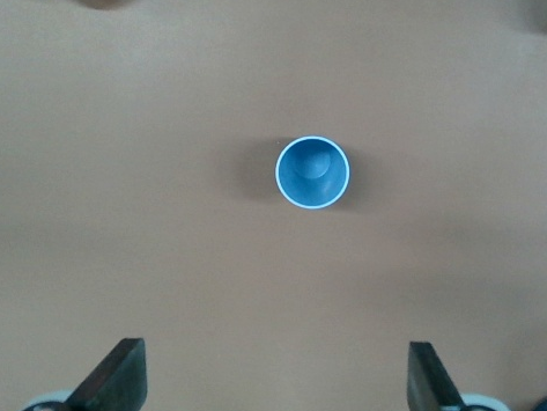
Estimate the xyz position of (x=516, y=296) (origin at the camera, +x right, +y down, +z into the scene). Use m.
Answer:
(0.340, 0.128, 0.602)

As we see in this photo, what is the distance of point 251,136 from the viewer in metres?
0.577

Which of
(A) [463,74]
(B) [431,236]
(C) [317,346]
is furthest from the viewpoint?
(C) [317,346]

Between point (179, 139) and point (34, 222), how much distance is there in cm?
23.0

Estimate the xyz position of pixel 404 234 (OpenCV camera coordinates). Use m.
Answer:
(0.176, 0.039, 0.593)

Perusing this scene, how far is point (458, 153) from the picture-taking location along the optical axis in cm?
56.2

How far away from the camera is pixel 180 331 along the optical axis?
648 millimetres

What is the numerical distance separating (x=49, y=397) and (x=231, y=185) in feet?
1.375

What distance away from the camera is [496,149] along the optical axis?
0.557m

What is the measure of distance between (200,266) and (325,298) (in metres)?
0.177

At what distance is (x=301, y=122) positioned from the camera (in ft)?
1.863

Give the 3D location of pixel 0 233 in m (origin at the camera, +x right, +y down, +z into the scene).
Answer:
(-0.365, 0.037, 0.631)

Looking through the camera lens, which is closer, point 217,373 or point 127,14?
point 127,14

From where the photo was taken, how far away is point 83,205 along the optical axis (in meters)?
0.614

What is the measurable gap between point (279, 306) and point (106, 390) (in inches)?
20.17

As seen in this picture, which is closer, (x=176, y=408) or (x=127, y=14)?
(x=127, y=14)

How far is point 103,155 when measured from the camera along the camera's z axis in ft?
1.955

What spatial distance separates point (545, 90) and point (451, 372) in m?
0.410

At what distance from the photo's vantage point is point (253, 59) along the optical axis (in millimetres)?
554

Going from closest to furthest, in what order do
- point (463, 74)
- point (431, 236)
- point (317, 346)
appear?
1. point (463, 74)
2. point (431, 236)
3. point (317, 346)

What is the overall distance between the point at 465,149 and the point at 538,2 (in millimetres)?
198

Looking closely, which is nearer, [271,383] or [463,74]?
[463,74]

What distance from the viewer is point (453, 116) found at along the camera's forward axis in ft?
1.810
